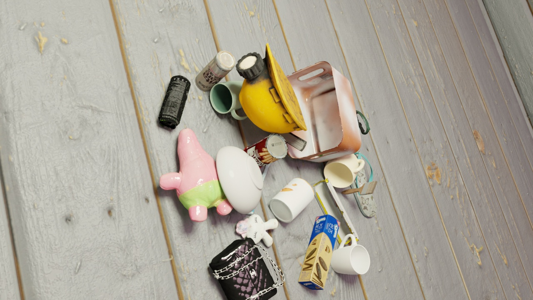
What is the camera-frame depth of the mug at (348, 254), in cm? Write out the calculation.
Edge pixels: (350, 233), (350, 274)
True span parallel to the image plane ≈ 12.0 cm
Span in pixels = 274 − 233 = 41 px
Focal length ≈ 380 px
Depth = focal length × true span ÷ span in pixels = 380 × 12.0 ÷ 41 = 111.2 cm
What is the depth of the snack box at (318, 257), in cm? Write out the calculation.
Edge pixels: (329, 215), (310, 288)
True span parallel to the image plane ≈ 21.6 cm
Span in pixels = √((329 − 310)² + (288 − 215)²) = 75 px
Depth = focal length × true span ÷ span in pixels = 380 × 21.6 ÷ 75 = 109.4 cm
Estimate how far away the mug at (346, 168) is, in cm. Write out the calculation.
Edge pixels: (354, 154), (331, 185)
True span parallel to the image plane ≈ 12.0 cm
Span in pixels = √((354 − 331)² + (185 − 154)²) = 39 px
Depth = focal length × true span ÷ span in pixels = 380 × 12.0 ÷ 39 = 116.9 cm
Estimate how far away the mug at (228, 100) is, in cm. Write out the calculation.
Edge pixels: (237, 80), (237, 120)
True span parallel to the image plane ≈ 10.8 cm
Span in pixels = 120 − 80 = 40 px
Depth = focal length × true span ÷ span in pixels = 380 × 10.8 ÷ 40 = 102.6 cm
